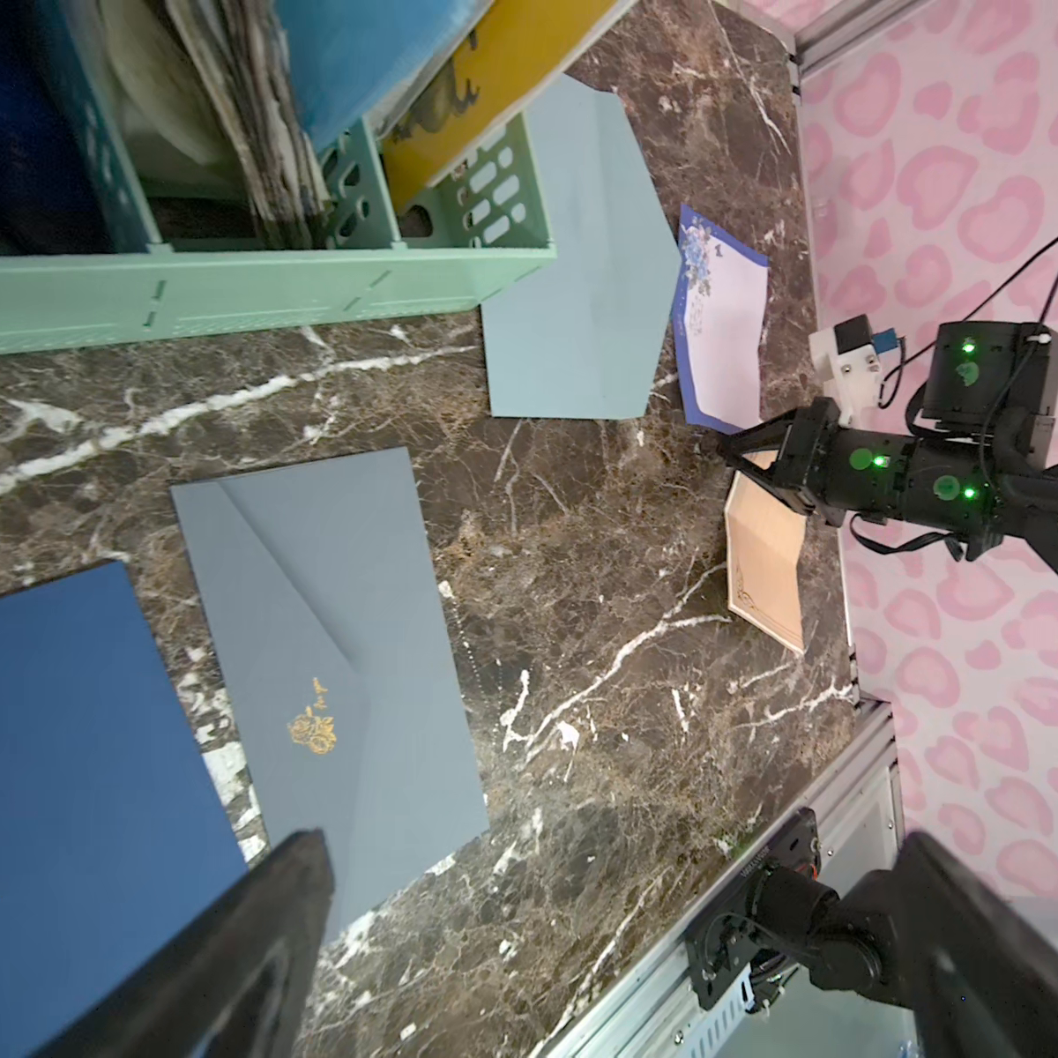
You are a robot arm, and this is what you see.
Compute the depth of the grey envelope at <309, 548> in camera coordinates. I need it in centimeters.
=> I'd say 29.4 cm.
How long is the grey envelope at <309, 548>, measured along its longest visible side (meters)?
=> I'd say 0.220 m.
